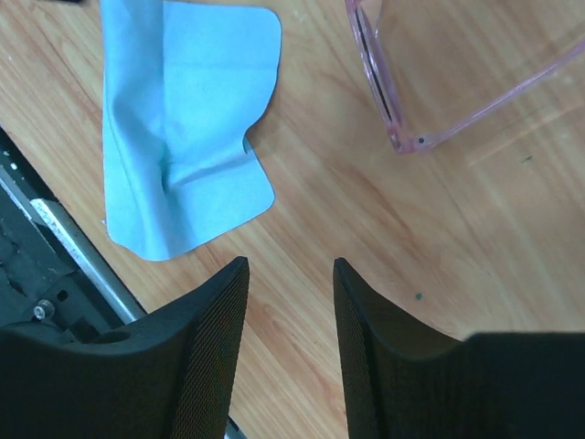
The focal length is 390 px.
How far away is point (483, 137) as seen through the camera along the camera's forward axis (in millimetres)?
171

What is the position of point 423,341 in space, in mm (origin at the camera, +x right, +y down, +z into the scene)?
(25, 23, 73)

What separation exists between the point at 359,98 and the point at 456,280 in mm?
100

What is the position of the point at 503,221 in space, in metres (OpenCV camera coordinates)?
(0.097, 0.001, 0.177)

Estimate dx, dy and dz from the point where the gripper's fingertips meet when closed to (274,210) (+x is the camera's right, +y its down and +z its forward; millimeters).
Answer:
(-8, -23, 62)

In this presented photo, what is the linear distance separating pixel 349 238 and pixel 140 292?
14.2 centimetres

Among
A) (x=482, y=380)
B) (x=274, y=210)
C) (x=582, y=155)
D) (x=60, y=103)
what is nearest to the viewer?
(x=482, y=380)

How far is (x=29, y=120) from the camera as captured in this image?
24.6cm

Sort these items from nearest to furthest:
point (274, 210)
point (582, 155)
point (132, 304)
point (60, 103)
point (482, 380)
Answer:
1. point (482, 380)
2. point (582, 155)
3. point (274, 210)
4. point (60, 103)
5. point (132, 304)

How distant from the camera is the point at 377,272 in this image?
202 mm

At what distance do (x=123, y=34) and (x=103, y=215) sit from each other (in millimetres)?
109

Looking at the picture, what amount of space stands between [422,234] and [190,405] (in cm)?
14.4

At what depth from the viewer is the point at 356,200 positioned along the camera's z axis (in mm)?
196

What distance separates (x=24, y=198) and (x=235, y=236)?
0.514 ft

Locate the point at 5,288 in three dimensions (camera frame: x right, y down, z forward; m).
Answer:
(-0.204, 0.049, 0.285)

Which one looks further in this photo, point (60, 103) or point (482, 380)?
point (60, 103)

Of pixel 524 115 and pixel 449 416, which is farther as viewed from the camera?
pixel 524 115

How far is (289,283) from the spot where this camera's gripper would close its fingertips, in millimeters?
72

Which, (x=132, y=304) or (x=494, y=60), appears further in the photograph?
(x=132, y=304)

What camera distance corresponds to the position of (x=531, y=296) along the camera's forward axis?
0.596 ft

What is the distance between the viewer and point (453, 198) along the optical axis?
0.594 feet

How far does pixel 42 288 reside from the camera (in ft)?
0.91

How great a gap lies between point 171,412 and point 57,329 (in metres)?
0.26

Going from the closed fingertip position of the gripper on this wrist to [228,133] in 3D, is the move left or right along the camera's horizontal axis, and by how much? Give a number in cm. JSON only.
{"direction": "left", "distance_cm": 3.2}

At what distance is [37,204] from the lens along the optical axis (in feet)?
0.86

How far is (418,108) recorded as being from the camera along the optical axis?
0.578 ft

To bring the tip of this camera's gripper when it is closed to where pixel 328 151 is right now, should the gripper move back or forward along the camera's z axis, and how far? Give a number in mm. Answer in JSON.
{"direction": "forward", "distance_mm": 45}
